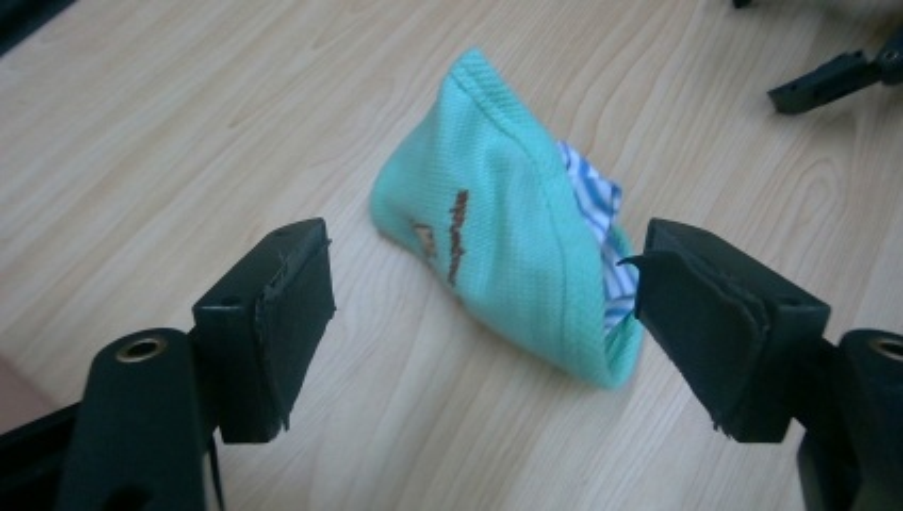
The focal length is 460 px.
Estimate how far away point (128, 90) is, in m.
0.294
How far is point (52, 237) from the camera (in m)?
0.254
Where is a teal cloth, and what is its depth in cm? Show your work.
Position in the image: (471, 199)
Endpoints: (416, 129), (640, 332)
Size in pixels = sqrt((640 - 416)^2 + (332 - 129)^2) = 302 px
True size: about 13.8 cm
Depth = focal length * true size / size in pixels = 460 * 13.8 / 302 = 21.0 cm
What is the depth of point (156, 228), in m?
0.252
